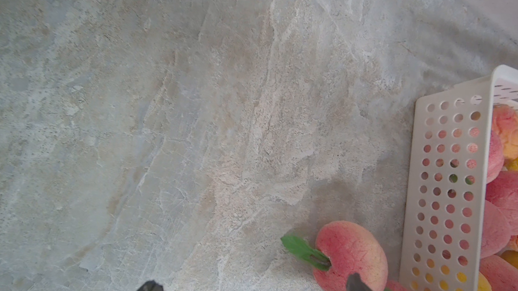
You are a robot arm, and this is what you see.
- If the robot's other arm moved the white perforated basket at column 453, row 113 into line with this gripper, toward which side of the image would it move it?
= left
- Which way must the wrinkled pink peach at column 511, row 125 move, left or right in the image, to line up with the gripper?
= left
